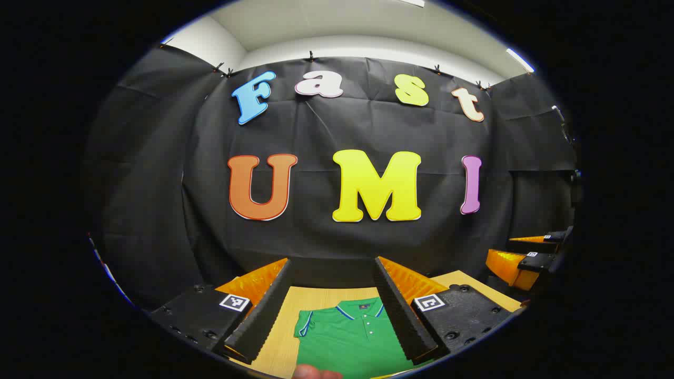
Question: So how far away from us is pixel column 321, row 239 in this picture?
Answer: 22.4 inches

Question: Find the distance between pixel column 355, row 300 and the camera.
Answer: 18.9 inches

Question: Distance of pixel column 288, row 87 relative to pixel column 415, row 130?
Answer: 23.4 inches

Question: Estimate the real-world distance between pixel column 355, row 147 and pixel column 355, row 300.
Answer: 24.8 inches

Question: Where along the depth axis is pixel column 204, row 224, counting from the camera?
Answer: 21.1 inches

Question: How far off is pixel column 355, row 147 from whoever took this picture?
Answer: 23.1 inches

Question: depth of pixel column 298, row 177
Answer: 23.0 inches

Question: How far is it from pixel column 321, row 239 over to pixel column 298, row 177?
Answer: 10.2 inches

